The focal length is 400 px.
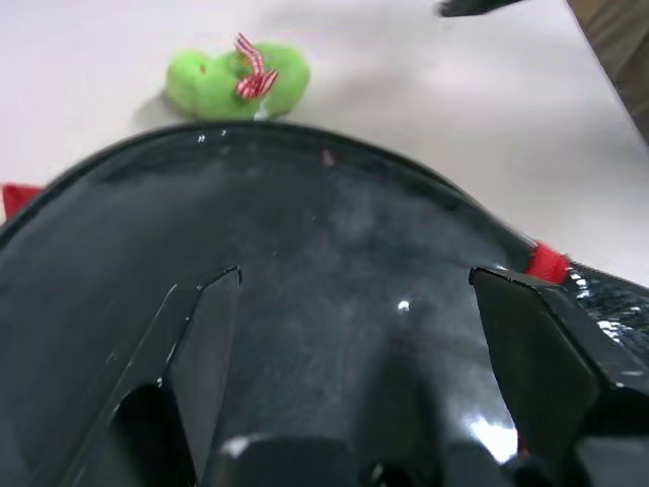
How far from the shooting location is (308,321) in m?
0.123

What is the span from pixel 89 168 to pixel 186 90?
3.02 inches

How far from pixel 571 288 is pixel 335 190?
8.9cm

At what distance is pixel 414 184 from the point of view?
0.542 ft

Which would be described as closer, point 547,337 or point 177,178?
point 547,337

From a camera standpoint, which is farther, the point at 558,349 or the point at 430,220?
the point at 430,220

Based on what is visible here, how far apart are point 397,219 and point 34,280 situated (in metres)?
0.123

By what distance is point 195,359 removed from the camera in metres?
0.068

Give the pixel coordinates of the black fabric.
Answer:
(335,222)

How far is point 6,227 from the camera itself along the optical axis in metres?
0.128

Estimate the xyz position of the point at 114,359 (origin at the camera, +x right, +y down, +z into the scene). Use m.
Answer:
(-0.033, 0.018, 0.062)

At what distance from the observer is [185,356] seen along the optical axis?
64mm

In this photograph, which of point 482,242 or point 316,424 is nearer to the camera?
point 316,424

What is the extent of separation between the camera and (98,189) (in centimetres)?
14.6

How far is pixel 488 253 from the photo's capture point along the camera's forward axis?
0.143m

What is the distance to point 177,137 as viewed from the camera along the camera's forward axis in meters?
0.164

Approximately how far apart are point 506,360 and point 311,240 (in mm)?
76

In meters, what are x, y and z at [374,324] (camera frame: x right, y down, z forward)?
(0.016, 0.025, 0.125)
